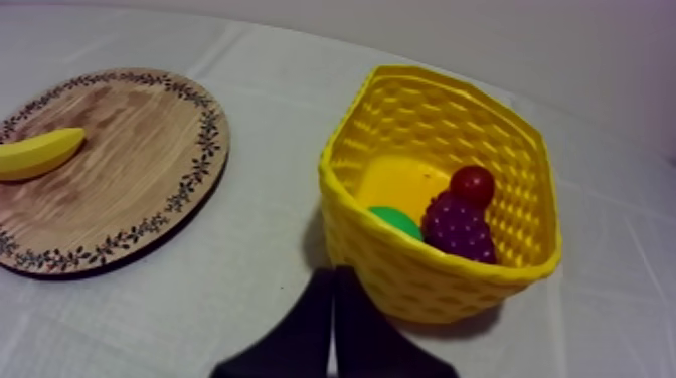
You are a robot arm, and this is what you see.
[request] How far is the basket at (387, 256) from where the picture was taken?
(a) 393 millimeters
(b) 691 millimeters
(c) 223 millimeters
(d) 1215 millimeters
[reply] c
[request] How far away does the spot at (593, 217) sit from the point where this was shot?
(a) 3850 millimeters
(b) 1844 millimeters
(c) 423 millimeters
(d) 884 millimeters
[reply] c
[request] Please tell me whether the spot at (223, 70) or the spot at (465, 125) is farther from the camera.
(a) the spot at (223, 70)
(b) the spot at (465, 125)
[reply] a
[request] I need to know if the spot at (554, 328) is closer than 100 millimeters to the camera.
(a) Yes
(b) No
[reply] b
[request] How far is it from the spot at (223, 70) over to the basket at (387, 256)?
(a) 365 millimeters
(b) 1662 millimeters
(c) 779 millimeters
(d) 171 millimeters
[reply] a
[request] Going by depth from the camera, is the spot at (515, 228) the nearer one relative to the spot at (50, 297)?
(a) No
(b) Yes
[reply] a
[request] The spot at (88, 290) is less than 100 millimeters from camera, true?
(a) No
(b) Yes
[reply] a
